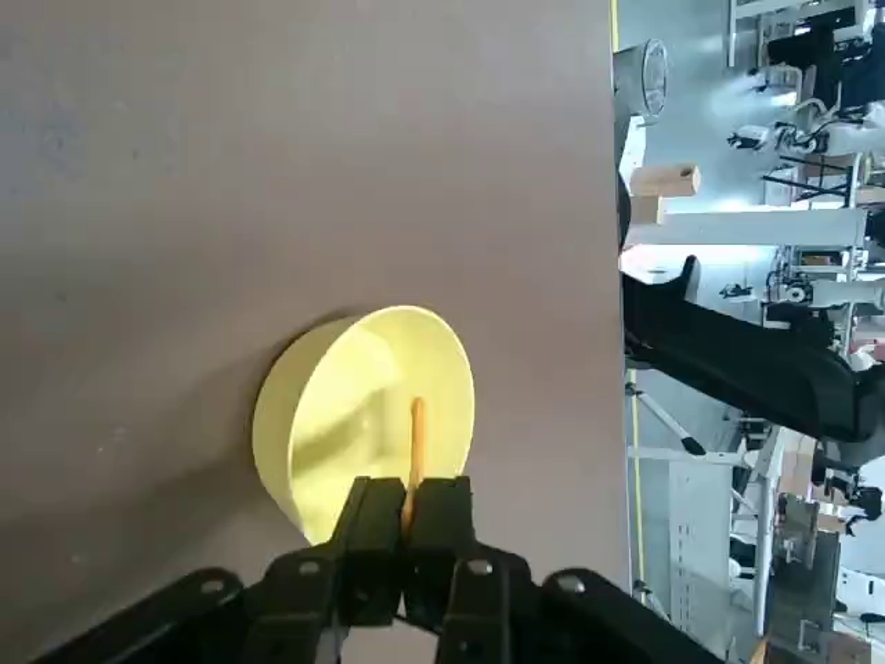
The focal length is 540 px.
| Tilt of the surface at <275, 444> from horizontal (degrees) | 76 deg |
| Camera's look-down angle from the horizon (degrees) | 39 deg |
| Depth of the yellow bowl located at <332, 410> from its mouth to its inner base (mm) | 41mm |
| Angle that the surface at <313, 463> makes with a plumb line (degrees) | 77 deg |
